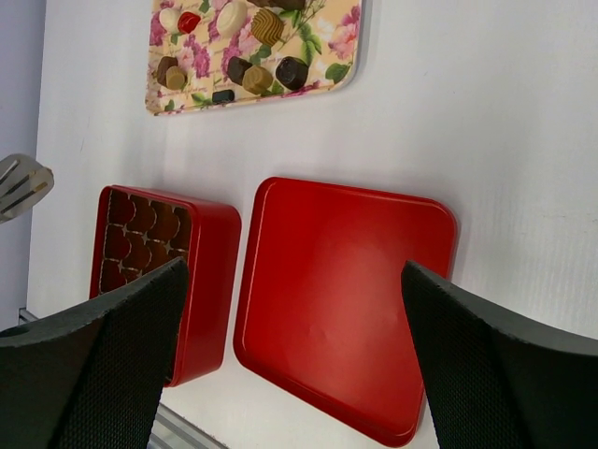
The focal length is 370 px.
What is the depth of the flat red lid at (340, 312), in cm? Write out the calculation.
True size ≈ 18.8 cm
Endpoints: (324, 411), (361, 189)
Size in the image = √((361 − 324)² + (411 − 189)²) = 225 px
Depth = focal length × true size ÷ size in the image = 370 × 18.8 ÷ 225 = 30.9 cm
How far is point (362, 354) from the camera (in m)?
0.293
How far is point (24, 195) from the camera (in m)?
0.331
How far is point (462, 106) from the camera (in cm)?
25.3
